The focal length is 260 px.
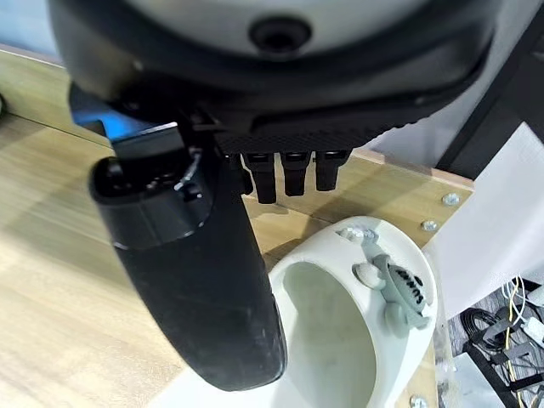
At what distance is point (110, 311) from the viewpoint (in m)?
0.205

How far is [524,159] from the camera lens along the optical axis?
8.11 inches

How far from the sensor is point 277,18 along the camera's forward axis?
4.4 cm

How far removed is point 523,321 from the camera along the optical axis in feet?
2.805

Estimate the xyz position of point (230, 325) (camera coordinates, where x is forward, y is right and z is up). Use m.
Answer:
(0.074, -0.012, -0.033)

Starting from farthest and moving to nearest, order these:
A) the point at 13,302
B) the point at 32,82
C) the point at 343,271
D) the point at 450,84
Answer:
the point at 32,82 > the point at 13,302 > the point at 343,271 > the point at 450,84

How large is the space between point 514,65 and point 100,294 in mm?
344

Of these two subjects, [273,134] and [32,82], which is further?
[32,82]

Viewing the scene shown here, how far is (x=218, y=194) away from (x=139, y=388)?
182 millimetres

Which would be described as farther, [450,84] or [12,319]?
[12,319]

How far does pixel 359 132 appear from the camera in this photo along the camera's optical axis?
71 millimetres

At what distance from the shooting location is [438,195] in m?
0.230

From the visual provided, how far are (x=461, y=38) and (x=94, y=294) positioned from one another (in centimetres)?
26.5

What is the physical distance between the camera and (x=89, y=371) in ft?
0.577

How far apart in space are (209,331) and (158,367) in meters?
0.147

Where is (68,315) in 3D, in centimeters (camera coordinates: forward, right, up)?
(19.9, -15.7, -8.0)

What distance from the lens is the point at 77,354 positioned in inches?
7.15

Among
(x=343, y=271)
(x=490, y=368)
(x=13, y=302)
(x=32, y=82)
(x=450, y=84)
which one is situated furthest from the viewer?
(x=490, y=368)

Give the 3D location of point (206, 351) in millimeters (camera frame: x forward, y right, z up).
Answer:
(78, -20, -42)

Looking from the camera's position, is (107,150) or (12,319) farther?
(107,150)

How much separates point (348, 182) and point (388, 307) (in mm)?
129

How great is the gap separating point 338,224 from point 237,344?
0.141m

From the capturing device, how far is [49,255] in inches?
9.12
